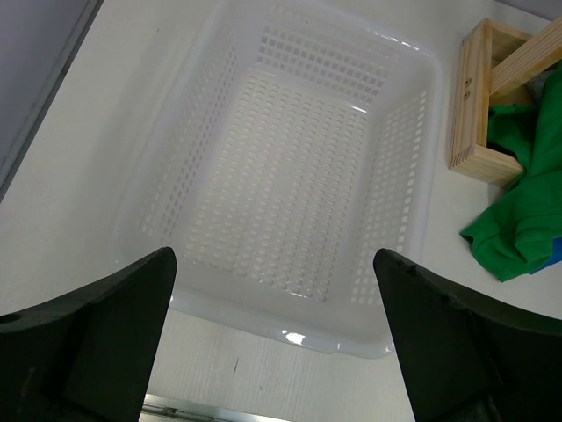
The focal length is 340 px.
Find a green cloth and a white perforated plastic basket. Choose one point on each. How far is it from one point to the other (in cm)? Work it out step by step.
Green cloth: pixel (510, 237), depth ≈ 43.3 cm
White perforated plastic basket: pixel (285, 166), depth ≈ 42.5 cm
Offset across the image ≈ 30.1 cm
Depth offset = 43.3 - 42.5 = 0.8 cm
Distance = √(offset across the image² + depth offset²) = √(30.1² + 0.8²) = 30.1 cm
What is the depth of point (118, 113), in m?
0.407
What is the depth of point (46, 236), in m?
0.354
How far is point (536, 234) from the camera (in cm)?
40.9
